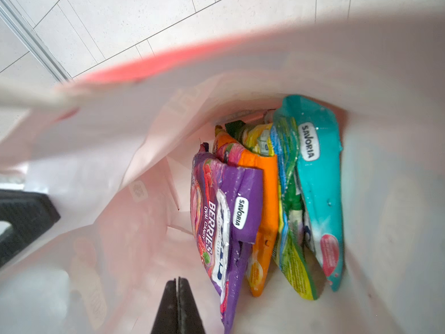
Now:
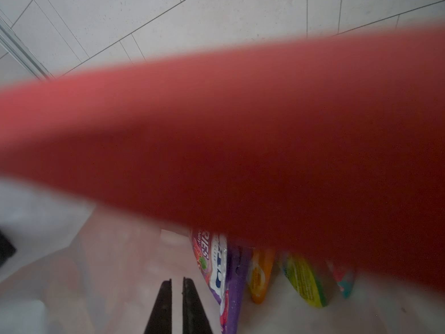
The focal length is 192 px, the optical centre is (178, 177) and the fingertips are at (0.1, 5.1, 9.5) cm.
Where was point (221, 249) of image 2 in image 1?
[223, 244]
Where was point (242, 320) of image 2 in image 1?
[240, 310]
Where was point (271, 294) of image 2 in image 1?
[268, 289]
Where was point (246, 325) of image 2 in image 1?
[244, 315]
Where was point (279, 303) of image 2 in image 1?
[276, 297]
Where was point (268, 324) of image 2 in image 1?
[265, 315]
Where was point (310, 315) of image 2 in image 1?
[303, 307]
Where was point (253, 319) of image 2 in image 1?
[250, 310]
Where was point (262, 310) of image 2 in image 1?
[259, 302]
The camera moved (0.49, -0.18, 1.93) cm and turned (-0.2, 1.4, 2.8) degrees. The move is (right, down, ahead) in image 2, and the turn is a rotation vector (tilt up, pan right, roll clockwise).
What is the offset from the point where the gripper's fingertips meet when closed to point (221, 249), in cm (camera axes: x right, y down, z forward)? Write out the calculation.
Match in image 1: (223, 244)
Lens distortion: small
Corrected for the turn = (223, 244) rotated by (0.2, -1.4, -2.8) degrees = (221, 241)
Parallax in y = 241 - 249 = -8 px, too small to triangulate
Estimated depth ≈ 15.5 cm
Right of the camera ≈ 3.5 cm
Down from the camera ≈ 5.4 cm
Offset = (right, down, depth) - fingertips = (3.5, 5.4, 15.5) - (0.1, 5.1, 9.5) = (3.4, 0.3, 6.0) cm
Between the fingers? no
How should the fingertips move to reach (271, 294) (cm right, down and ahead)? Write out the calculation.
Match in image 1: (268, 289)
Lens distortion: small
Corrected for the turn = (268, 289) rotated by (0.2, -1.4, -2.8) degrees = (267, 282)
Parallax in y = 282 - 294 = -12 px
Pixels from centre = 282 - 177 = 105 px
Depth = (focal length × move down - pixels from centre × move ahead) / parallax = (192 × (-0.18) - 105 × 1.93) / (-12) = (-34.56 - 202.65) / (-12) = -237.21 / (-12) = 19.8 cm
Right of the camera ≈ 9.7 cm
Down from the camera ≈ 11.3 cm
Offset = (right, down, depth) - fingertips = (9.7, 11.3, 19.8) - (0.1, 5.1, 9.5) = (9.6, 6.2, 10.3) cm
Between the fingers? no
